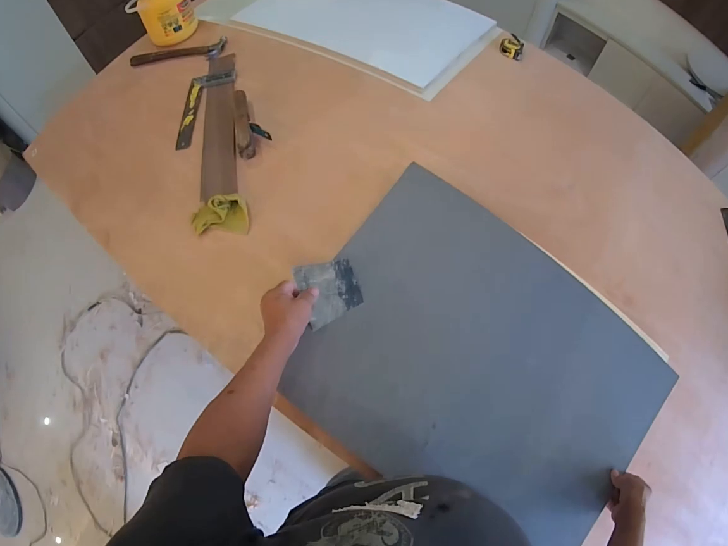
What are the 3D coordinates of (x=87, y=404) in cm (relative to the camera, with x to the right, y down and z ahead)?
(-120.7, 53.3, 130.2)

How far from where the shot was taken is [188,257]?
2.297ft

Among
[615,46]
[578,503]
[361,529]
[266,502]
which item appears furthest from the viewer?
[615,46]

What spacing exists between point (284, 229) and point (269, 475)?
3.353 ft

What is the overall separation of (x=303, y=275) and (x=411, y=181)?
26.7cm

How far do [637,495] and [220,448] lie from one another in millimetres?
668

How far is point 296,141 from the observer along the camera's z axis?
79.9 centimetres

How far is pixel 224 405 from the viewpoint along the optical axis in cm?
44.0

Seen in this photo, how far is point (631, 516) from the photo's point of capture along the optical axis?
43.0 centimetres

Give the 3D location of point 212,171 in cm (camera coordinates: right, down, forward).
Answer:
(-31.7, -22.1, 76.2)

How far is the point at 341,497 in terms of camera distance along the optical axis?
39.5 centimetres

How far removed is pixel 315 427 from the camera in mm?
583

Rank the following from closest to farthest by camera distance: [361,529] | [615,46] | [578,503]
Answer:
[361,529]
[578,503]
[615,46]

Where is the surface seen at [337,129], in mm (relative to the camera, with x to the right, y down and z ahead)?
(-56, -318, 815)

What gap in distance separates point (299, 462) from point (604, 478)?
1081 millimetres

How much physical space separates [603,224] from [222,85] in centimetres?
96.4

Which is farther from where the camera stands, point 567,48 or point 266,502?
point 567,48

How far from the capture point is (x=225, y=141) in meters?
0.794

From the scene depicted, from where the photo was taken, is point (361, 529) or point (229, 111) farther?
point (229, 111)

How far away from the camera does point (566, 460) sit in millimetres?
559

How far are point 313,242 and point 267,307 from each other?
0.170 metres

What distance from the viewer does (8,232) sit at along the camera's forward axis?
158.1 cm

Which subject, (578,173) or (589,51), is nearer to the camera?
(578,173)
